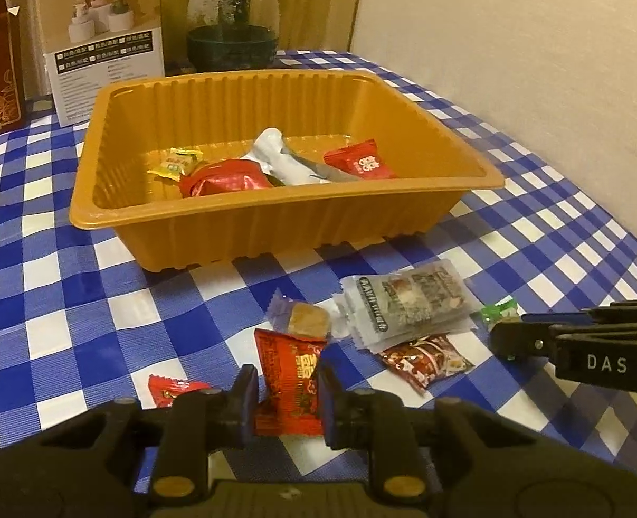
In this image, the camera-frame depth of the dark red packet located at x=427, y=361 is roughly 0.195 m.
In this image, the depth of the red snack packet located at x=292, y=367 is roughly 0.156 m.
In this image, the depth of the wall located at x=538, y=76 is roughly 0.431 m.
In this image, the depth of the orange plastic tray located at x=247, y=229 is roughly 0.223 m.
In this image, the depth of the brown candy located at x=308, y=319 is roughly 0.210 m.
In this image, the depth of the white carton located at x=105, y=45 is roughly 0.332 m.
